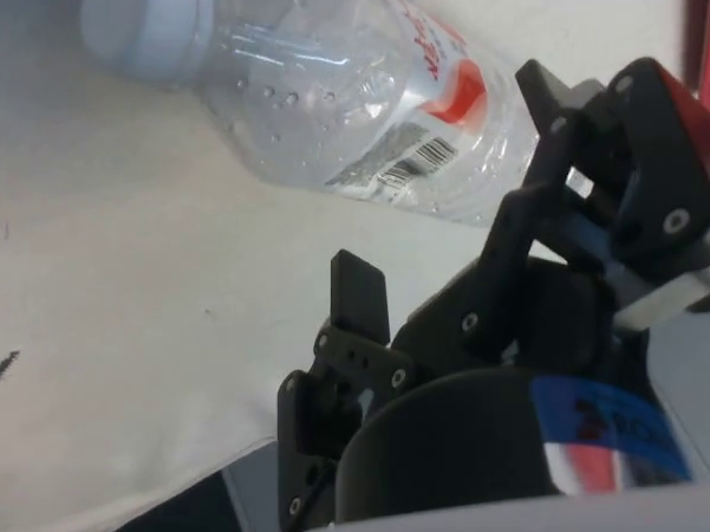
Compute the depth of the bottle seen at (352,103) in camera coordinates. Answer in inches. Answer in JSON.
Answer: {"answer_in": 8.0}
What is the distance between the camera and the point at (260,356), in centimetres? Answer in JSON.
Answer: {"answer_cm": 51.9}
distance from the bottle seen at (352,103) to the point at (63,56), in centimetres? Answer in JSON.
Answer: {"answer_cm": 9.0}
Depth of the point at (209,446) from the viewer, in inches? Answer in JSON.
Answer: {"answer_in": 26.3}
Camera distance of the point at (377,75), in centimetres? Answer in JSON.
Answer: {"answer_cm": 20.4}
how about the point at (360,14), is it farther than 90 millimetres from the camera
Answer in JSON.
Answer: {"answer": true}
